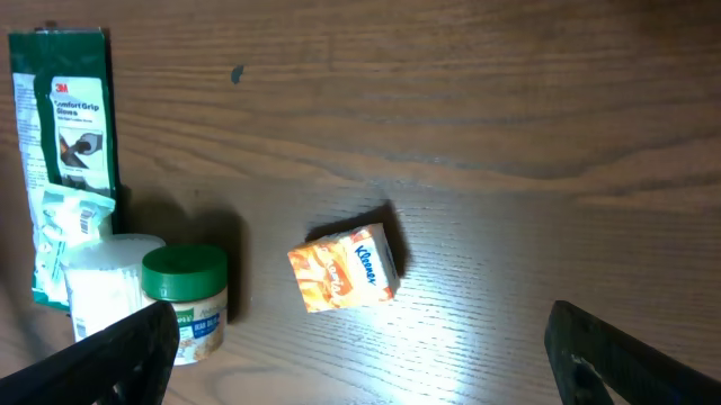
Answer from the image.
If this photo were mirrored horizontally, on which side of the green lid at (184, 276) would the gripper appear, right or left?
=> left
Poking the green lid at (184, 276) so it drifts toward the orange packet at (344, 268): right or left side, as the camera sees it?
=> left
